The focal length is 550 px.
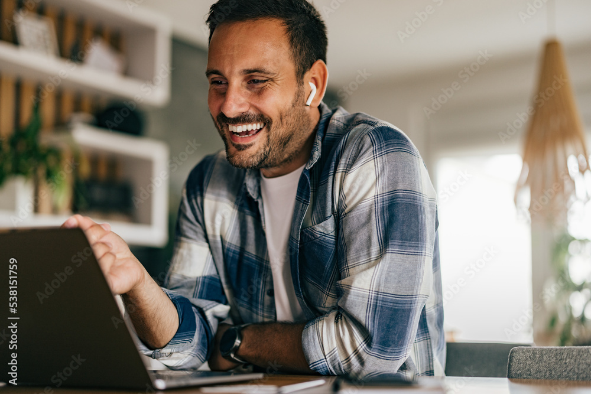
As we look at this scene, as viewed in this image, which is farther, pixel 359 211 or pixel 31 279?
pixel 359 211

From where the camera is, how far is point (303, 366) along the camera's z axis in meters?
0.98

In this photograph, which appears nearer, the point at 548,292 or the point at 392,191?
the point at 392,191

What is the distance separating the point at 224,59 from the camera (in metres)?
1.24

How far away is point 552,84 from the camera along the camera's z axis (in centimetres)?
262

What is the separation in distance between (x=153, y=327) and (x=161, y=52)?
2285 millimetres

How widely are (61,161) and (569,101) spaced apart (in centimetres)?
237

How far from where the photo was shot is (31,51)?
2543mm

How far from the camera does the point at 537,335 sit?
13.5ft

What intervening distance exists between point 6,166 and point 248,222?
1.42 metres

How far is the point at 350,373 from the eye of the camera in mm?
949

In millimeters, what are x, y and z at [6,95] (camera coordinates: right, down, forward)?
(-1405, -491, 2682)

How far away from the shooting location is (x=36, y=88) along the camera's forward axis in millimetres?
2789

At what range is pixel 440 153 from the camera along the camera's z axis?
4805 millimetres

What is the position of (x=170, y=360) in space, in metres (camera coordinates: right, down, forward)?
(-0.26, 0.34, 1.14)

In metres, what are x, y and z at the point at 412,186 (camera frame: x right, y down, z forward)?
(0.22, -0.02, 1.05)

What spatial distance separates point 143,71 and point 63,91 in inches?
17.0

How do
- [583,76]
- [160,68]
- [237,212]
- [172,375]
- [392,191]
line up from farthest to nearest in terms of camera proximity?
1. [583,76]
2. [160,68]
3. [237,212]
4. [392,191]
5. [172,375]

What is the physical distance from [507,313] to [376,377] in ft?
12.8

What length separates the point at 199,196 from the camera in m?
1.41

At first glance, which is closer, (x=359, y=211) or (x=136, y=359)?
(x=136, y=359)

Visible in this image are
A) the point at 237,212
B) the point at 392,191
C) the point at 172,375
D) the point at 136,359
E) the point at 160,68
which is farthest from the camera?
the point at 160,68

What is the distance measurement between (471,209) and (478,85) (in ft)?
3.37
